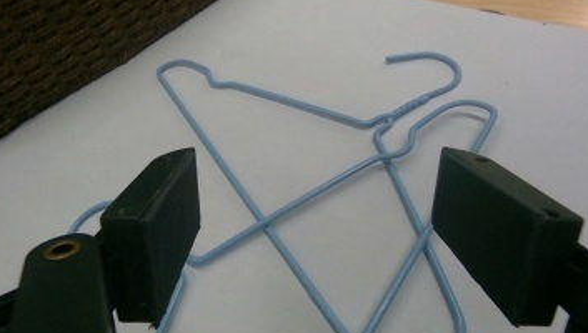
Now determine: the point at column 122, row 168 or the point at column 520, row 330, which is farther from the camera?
point at column 122, row 168

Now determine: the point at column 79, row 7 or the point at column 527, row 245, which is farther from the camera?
point at column 79, row 7

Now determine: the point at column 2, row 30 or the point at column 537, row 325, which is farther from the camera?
point at column 2, row 30

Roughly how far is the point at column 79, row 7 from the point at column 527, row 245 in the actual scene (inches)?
14.9

